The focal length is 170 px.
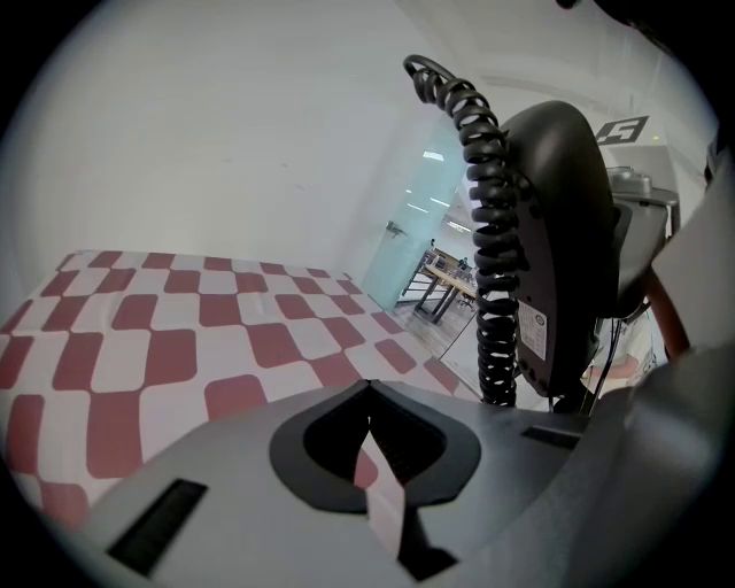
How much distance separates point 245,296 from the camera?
28.6 centimetres

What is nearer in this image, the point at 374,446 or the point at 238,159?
the point at 374,446

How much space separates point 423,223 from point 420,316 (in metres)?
1.63

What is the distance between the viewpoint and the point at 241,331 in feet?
0.73

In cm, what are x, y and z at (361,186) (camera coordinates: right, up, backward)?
(-4.3, 73.5, -106.5)

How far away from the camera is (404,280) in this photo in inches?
80.11

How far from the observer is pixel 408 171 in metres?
1.16

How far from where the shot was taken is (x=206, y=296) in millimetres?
235

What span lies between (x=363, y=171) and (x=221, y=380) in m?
1.26

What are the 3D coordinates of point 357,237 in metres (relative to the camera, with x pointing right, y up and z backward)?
(-0.075, 0.446, -1.298)

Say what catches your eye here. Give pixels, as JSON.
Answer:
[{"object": "handset", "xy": [563, 231]}]

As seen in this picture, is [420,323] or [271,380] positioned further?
[420,323]

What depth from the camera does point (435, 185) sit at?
1409 mm

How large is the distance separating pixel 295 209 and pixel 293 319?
852mm

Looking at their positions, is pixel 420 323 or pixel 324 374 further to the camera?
pixel 420 323

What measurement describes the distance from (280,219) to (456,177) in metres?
1.81

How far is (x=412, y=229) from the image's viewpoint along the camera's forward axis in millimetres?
1551

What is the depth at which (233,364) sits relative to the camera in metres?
0.17
